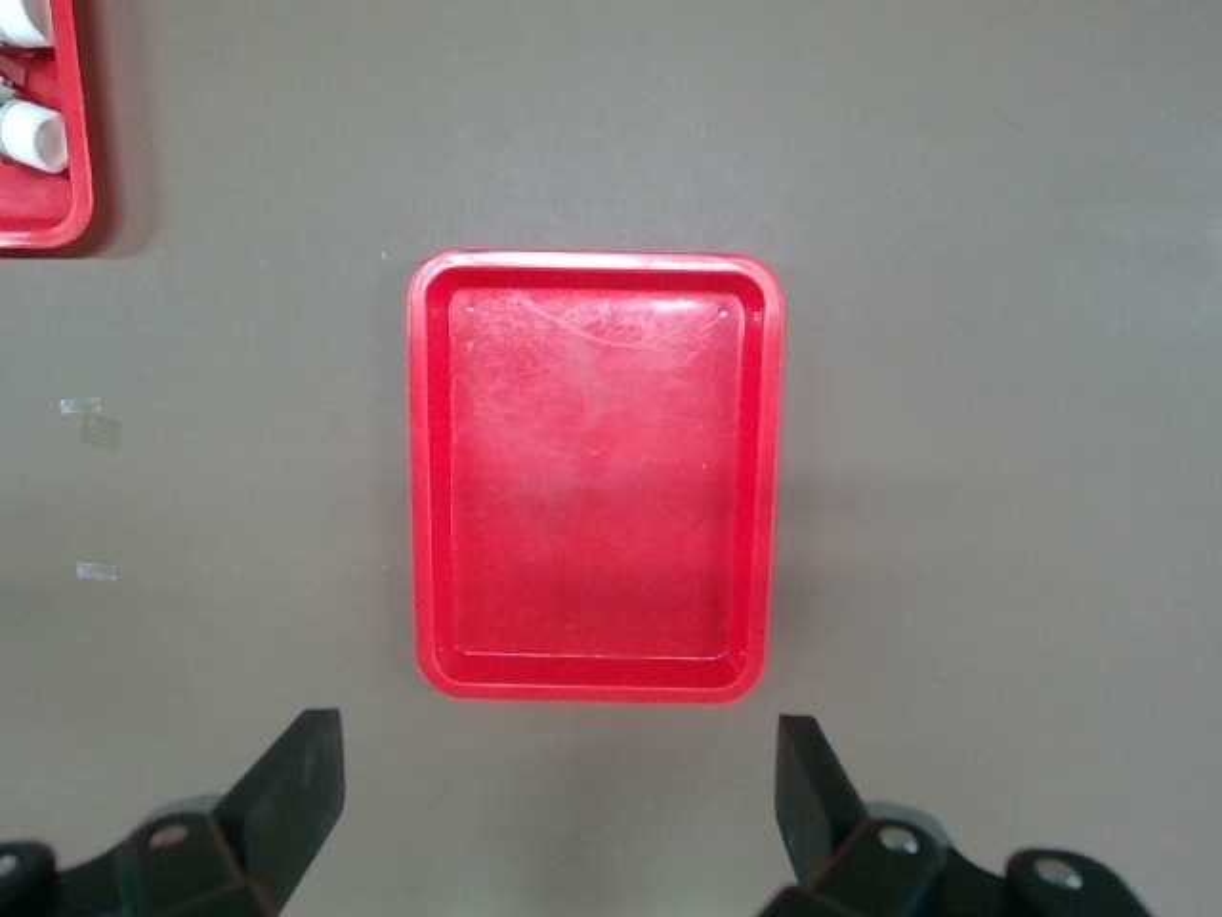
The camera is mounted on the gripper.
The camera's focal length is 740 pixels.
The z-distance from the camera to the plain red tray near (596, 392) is 55.7 centimetres.
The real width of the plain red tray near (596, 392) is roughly 26.5 centimetres.
